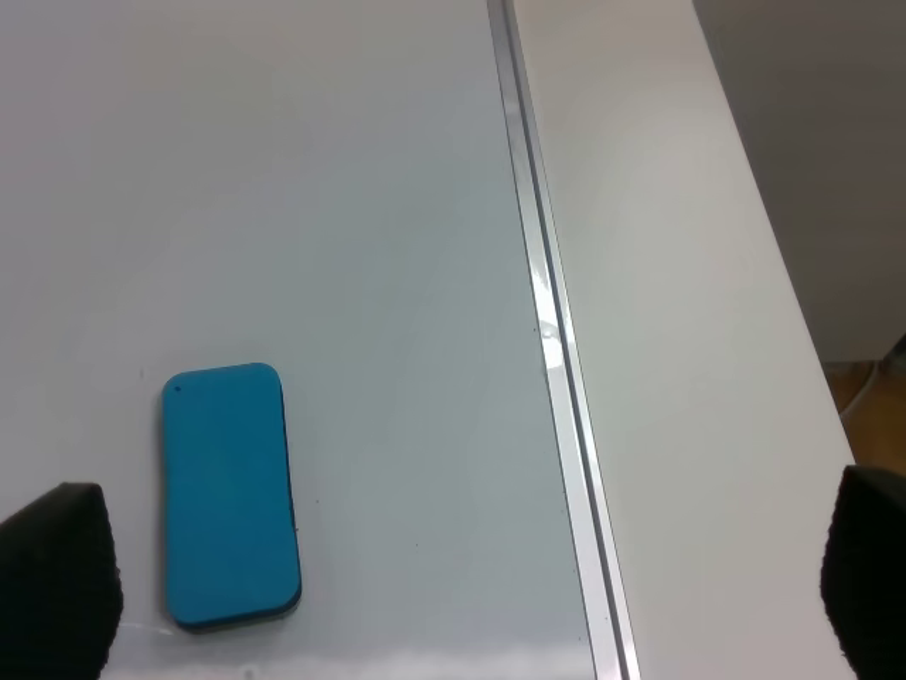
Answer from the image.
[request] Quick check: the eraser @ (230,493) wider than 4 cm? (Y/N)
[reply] Y
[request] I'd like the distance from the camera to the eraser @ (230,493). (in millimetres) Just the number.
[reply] 382
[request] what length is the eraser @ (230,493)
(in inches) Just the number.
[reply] 4.7
